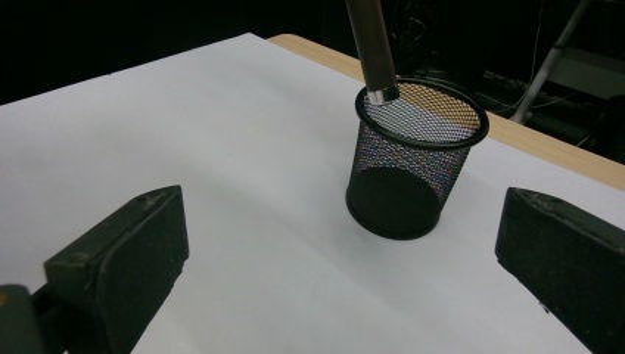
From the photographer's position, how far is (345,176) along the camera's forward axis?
31.0 cm

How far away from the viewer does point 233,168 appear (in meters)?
0.310

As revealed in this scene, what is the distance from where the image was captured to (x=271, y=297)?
21.9 cm

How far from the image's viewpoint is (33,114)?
1.177 feet

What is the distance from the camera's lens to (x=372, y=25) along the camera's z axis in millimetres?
188

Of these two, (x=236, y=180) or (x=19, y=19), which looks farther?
(x=19, y=19)

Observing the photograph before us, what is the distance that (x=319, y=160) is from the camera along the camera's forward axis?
325 mm

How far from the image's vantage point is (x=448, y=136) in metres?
0.246

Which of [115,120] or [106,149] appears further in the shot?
[115,120]

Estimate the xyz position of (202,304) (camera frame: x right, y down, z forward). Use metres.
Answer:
(-0.073, 0.085, 0.213)

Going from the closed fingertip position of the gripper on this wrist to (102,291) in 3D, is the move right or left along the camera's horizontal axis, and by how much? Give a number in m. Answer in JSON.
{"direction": "left", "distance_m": 0.043}

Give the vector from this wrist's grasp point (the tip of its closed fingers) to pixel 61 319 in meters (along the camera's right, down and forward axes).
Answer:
(-0.049, 0.016, -0.062)

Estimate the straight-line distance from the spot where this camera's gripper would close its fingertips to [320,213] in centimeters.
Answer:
16.4

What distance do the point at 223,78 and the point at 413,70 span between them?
175.6 centimetres

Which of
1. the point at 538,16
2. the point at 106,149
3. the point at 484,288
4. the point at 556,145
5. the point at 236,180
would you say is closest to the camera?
the point at 484,288

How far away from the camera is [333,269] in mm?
236

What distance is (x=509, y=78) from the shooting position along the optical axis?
5.691 ft

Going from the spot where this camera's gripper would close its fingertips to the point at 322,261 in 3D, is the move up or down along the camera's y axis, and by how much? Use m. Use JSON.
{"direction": "down", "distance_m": 0.057}

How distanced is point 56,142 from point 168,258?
34.5 cm

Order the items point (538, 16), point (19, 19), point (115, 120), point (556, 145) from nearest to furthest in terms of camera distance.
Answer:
point (115, 120)
point (556, 145)
point (19, 19)
point (538, 16)

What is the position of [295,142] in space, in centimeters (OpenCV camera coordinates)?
(-1.8, -3.7, 34.5)

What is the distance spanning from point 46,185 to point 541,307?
16.16 inches

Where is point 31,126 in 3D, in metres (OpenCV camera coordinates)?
(-0.303, -0.055, 0.344)

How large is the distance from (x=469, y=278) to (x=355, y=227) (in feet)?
0.299

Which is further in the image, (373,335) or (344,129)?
(344,129)

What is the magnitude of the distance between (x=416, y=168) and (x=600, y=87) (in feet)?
5.017

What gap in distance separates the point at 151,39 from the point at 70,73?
0.178m
